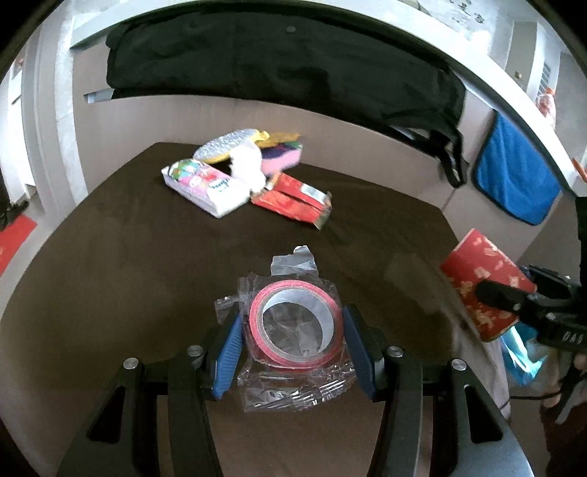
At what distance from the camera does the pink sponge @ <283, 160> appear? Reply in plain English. The depth of the pink sponge @ <283, 160> is 12.3 in.
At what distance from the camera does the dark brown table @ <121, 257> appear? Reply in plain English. The depth of the dark brown table @ <121, 257> is 6.6 in.
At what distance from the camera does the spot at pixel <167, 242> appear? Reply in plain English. The depth of the spot at pixel <167, 242> is 7.7 in.
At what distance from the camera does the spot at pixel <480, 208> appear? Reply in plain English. The depth of the spot at pixel <480, 208> is 14.6 in.
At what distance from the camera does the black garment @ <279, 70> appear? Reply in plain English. The depth of the black garment @ <279, 70> is 10.0 in.
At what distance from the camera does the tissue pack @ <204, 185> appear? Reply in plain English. The depth of the tissue pack @ <204, 185> is 9.1 in.
